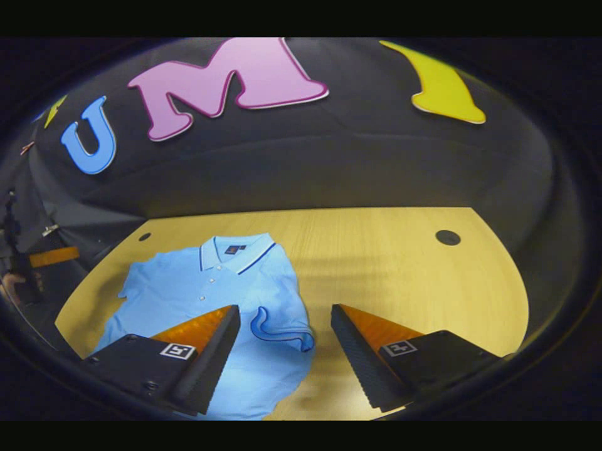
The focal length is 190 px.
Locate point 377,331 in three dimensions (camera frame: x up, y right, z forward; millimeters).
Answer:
(-72, 50, 92)

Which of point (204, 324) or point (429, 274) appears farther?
point (429, 274)

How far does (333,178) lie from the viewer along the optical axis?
426mm

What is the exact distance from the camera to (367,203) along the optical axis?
479 mm

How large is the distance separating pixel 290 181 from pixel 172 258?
35.8 cm

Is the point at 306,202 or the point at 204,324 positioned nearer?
the point at 204,324

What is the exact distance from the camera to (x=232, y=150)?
1.206 ft

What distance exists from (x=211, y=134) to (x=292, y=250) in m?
0.337

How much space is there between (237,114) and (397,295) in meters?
0.471

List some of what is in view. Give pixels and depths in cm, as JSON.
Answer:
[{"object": "shirt", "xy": [193, 288], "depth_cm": 30.4}]

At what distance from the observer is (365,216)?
0.461 metres

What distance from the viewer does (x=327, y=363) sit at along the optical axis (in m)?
0.179

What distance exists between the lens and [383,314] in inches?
9.20

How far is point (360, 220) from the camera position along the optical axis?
0.448 m

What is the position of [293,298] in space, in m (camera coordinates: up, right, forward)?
(-0.127, -0.010, 0.274)

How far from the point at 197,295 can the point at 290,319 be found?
182 millimetres

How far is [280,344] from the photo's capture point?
20.9 cm
